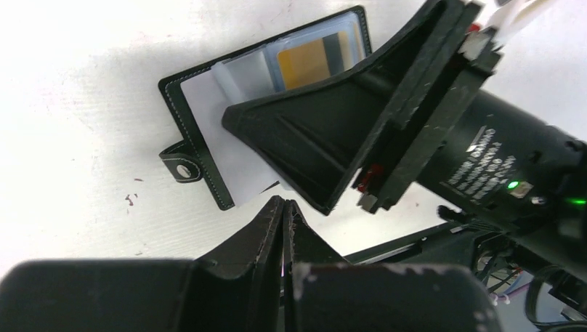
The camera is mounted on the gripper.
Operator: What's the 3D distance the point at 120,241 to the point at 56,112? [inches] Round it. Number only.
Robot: 4
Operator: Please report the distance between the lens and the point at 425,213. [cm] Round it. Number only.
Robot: 35
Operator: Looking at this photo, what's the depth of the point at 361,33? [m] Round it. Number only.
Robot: 0.24
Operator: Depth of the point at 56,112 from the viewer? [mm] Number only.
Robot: 184
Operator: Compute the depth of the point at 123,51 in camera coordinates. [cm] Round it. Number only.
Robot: 19
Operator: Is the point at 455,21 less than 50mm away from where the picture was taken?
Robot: No
